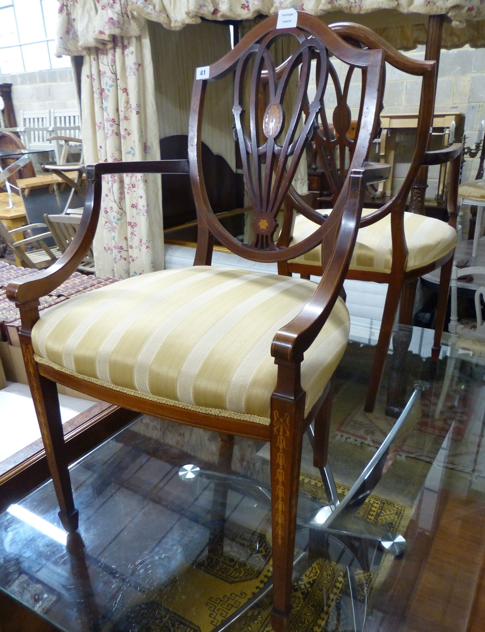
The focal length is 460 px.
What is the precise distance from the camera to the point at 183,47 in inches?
103

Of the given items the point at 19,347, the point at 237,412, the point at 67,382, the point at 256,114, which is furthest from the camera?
the point at 19,347

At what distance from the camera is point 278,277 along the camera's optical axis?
0.88m

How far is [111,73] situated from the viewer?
202 cm

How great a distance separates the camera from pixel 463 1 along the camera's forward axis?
143cm

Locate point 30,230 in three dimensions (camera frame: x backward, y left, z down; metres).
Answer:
(-3.05, 1.39, -0.56)

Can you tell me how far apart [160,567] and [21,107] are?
4.96m

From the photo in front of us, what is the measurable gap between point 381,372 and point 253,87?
0.72 metres

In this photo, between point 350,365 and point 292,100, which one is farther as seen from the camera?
point 292,100

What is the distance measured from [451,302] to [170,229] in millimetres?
1567

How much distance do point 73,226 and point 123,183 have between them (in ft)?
1.72

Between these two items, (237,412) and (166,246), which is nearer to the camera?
(237,412)

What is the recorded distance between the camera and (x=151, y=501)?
91cm

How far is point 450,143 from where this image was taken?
2.66 metres

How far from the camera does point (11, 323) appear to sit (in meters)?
1.21

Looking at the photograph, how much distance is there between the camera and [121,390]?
66 centimetres

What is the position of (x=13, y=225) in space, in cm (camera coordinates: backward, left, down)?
(-306, 151, -60)

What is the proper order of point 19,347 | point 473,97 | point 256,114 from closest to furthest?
point 256,114 → point 19,347 → point 473,97

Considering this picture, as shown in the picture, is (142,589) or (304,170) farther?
(304,170)

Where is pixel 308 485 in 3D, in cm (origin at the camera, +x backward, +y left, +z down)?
(-95, -13, 35)

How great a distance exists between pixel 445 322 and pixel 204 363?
6.85ft

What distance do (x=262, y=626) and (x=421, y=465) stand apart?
48 cm

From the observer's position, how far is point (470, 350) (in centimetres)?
138
